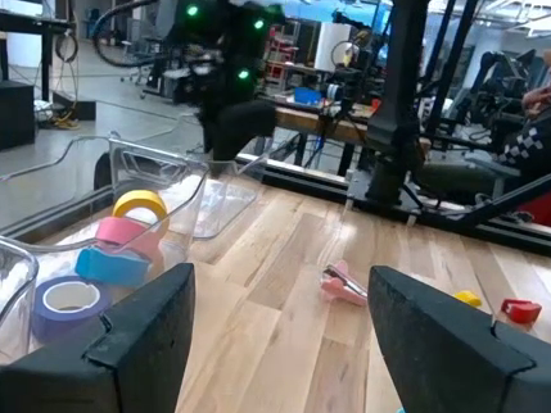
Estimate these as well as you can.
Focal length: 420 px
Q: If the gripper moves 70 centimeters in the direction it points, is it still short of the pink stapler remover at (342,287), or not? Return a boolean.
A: False
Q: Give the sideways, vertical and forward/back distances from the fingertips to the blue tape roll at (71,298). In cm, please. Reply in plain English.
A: To land the fingertips on the blue tape roll at (71,298), translate the gripper 15.3 centimeters to the left, 11.9 centimeters down and 19.6 centimeters forward.
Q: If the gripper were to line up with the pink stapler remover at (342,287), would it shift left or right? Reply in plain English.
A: The side of the gripper that the pink stapler remover at (342,287) is on is the right.
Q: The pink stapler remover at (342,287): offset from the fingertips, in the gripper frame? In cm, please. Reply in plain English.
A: The hand-frame displacement from the fingertips to the pink stapler remover at (342,287) is 9.3 centimeters to the right, 17.1 centimeters down and 30.6 centimeters forward.
